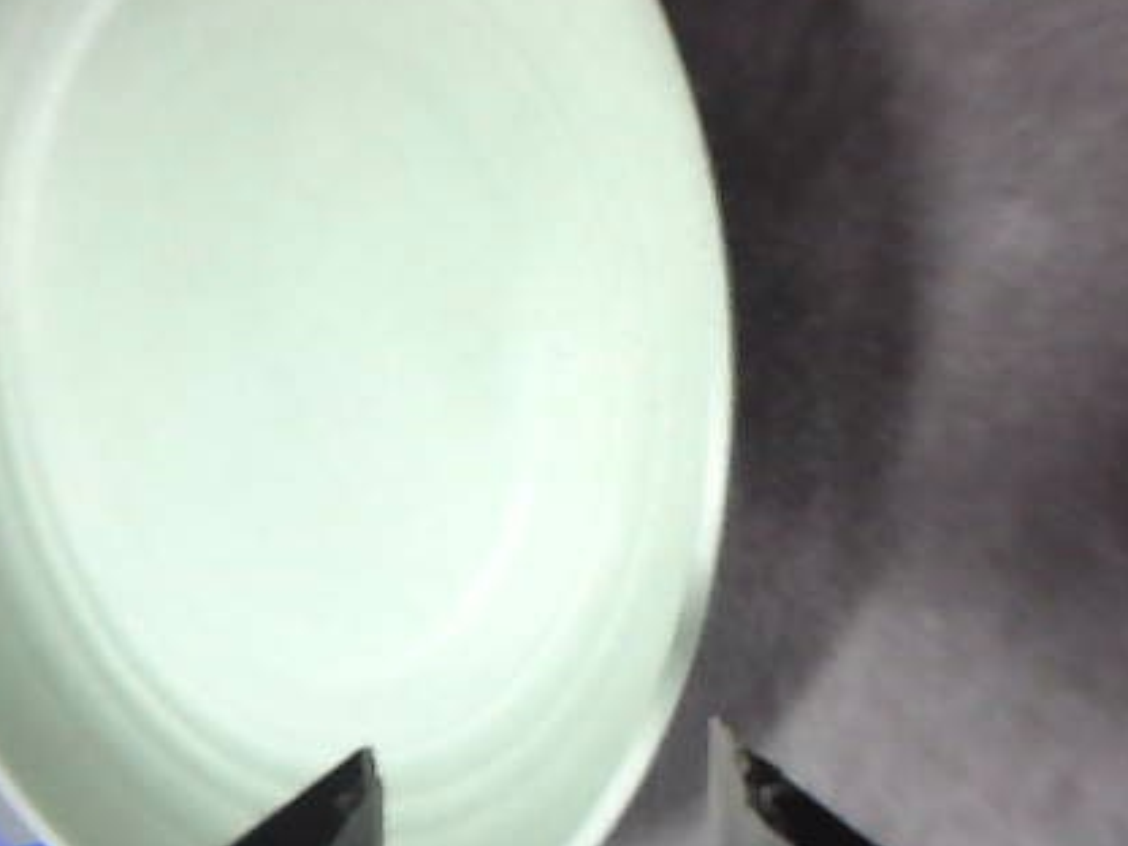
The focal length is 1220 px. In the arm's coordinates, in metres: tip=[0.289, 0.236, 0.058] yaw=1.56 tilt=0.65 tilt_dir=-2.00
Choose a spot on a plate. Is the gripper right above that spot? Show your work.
Plate: pixel (291, 343)
Going straight down, the gripper lands at: (649, 738)
Error right in the image ≈ -0.084 m
Error up in the image ≈ 0.051 m
Image right, in the arm's axes = (cos(yaw), sin(yaw)) = (cos(1.56), sin(1.56)) = (0.011, 1.000)
Image up, in the arm's axes = (-sin(yaw), cos(yaw)) = (-1.000, 0.011)
Move = error right * image right + error up * image up = -0.084 * (0.011, 1.000) + 0.051 * (-1.000, 0.011) = (-0.052, -0.083) m
Target = tip + move = (0.289, 0.236) + (-0.052, -0.083) = (0.237, 0.153) m
Distance to move = sqrt((-0.052)^2 + (-0.083)^2) = 0.098 m
Lined up (within 0.02 m)? 0.098 >= 0.02, so no
